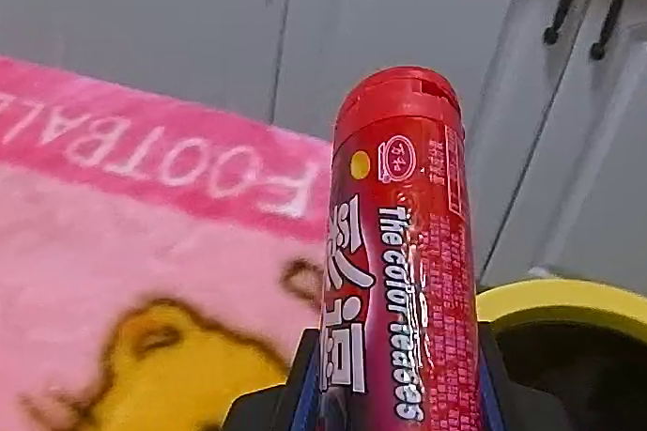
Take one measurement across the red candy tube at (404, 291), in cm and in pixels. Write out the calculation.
Real size ≈ 2.7 cm
Opposite edges: (323, 291), (472, 291)
Size in pixels = 472 - 323 = 149 px
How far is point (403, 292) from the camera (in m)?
0.10
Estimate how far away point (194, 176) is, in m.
0.31
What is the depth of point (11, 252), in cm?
23.3
